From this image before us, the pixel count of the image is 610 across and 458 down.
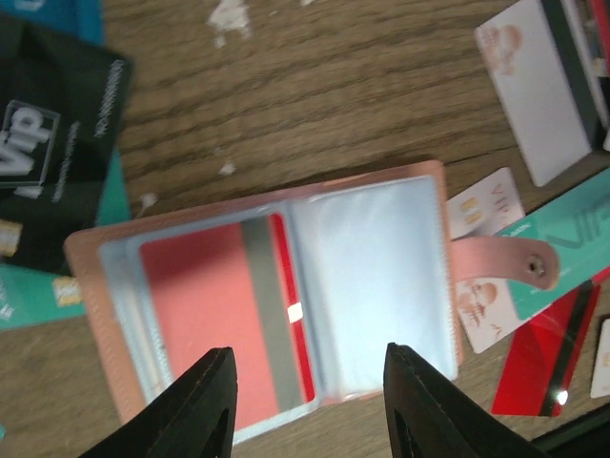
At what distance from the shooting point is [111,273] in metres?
0.133

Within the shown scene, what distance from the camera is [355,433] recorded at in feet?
0.621

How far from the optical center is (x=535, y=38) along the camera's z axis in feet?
0.577

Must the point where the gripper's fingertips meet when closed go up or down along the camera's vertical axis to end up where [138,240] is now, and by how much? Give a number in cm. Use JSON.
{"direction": "up", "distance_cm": 3.2}

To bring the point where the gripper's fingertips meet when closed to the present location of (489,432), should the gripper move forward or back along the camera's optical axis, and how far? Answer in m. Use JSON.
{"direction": "back", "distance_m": 0.041}

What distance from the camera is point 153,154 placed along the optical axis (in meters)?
0.142

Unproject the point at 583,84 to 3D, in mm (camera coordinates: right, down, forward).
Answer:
(139, -75, 187)

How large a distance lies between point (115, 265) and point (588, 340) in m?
0.257

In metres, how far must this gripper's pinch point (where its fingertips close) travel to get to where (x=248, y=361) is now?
0.063

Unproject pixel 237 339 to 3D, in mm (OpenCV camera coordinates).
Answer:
(-28, 42, 147)

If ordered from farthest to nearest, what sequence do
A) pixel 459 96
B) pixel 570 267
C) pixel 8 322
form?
pixel 570 267 → pixel 459 96 → pixel 8 322

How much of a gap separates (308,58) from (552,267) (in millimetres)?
133

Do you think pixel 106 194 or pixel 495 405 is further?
pixel 495 405

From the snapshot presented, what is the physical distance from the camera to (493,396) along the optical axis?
209 mm

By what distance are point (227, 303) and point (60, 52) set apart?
10.6 cm

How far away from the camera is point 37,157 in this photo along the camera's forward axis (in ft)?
0.431

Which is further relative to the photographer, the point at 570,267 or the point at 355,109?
the point at 570,267

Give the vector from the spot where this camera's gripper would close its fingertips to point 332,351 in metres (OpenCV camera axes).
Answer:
(0.010, 0.018, 0.069)

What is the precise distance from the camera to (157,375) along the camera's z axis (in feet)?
0.463

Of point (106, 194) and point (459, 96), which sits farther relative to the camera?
point (459, 96)

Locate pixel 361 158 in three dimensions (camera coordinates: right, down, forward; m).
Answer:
(0.023, -0.032, 0.164)

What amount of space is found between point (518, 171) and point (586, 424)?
7.00 inches

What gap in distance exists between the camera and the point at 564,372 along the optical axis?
220mm

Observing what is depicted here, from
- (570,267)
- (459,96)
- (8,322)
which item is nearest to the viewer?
(8,322)

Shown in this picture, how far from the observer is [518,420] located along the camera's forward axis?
0.218m

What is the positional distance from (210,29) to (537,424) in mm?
273
